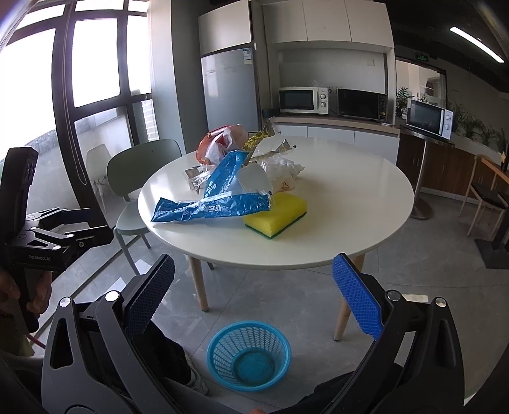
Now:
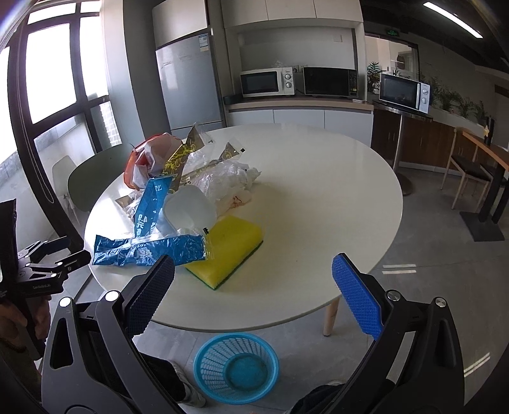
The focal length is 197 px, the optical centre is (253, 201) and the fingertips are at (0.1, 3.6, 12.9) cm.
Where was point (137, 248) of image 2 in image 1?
[207, 205]
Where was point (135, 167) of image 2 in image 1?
[212, 145]
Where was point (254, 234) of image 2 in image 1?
[301, 205]
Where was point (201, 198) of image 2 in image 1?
[264, 174]
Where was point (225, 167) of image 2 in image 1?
[277, 160]
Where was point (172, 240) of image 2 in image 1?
[245, 195]
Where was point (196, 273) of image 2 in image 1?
[254, 225]
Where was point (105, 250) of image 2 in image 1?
[167, 209]
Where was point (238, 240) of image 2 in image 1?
[290, 206]
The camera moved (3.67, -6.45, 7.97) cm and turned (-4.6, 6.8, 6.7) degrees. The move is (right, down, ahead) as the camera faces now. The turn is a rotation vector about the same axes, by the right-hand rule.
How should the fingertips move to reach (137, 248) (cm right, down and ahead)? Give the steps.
Match in image 1: (207, 205)
Lens distortion: too large to triangulate
Depth ≈ 20.5 cm
Right of the camera ≈ -14.1 cm
Down from the camera ≈ 5.8 cm
Offset = (right, down, depth) − fingertips = (-14.1, 5.8, 20.5) − (0.1, 3.6, 12.9) = (-14.2, 2.2, 7.6) cm
Is that point where the fingertips would close? no
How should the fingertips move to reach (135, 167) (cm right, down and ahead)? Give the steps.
Match in image 1: (212, 145)
Lens distortion: too large to triangulate
Depth ≈ 21.6 cm
Right of the camera ≈ -15.0 cm
Down from the camera ≈ -4.2 cm
Offset = (right, down, depth) − fingertips = (-15.0, -4.2, 21.6) − (0.1, 3.6, 12.9) = (-15.1, -7.8, 8.7) cm
Is that point where the fingertips would close? no
